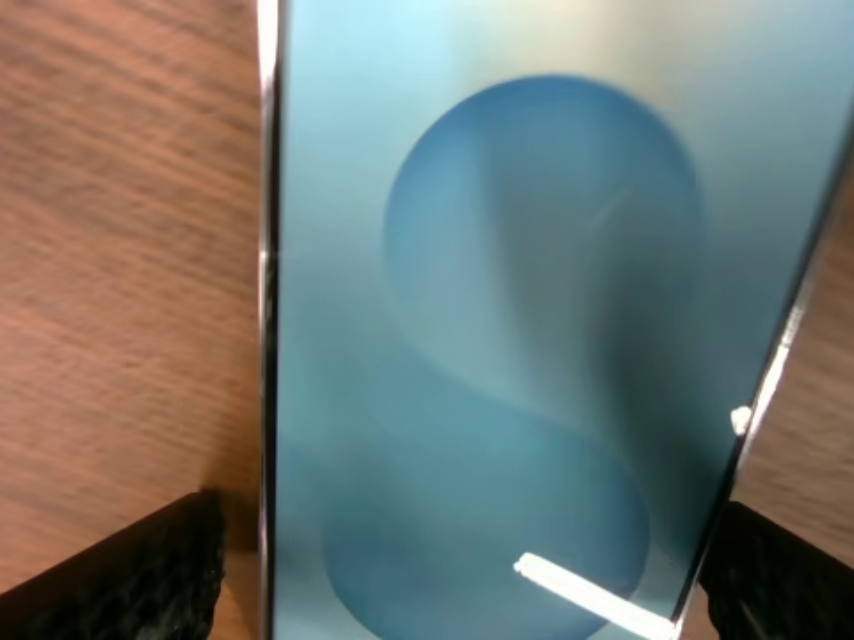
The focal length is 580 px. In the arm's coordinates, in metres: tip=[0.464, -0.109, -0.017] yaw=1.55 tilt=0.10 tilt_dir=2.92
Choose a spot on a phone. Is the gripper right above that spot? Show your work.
Phone: pixel (552, 162)
Going straight down, the gripper lands at: (463, 525)
Gap right in the picture ≈ 0.011 m
Gap up in the picture ≈ 0.059 m
Picture right, in the arm's axes = (cos(yaw), sin(yaw)) = (cos(1.55), sin(1.55)) = (0.021, 1.000)
Picture up, in the arm's axes = (-sin(yaw), cos(yaw)) = (-1.000, 0.021)
Move = gap right × picture right + gap up × picture up = 0.011 × (0.021, 1.000) + 0.059 × (-1.000, 0.021) = (-0.059, 0.012) m
New position = tip + move = (0.464, -0.109) + (-0.059, 0.012) = (0.405, -0.097) m
Distance to move = √((-0.059)² + 0.012²) = 0.060 m
Lined up (within 0.02 m)? 0.060 ≥ 0.02, so no
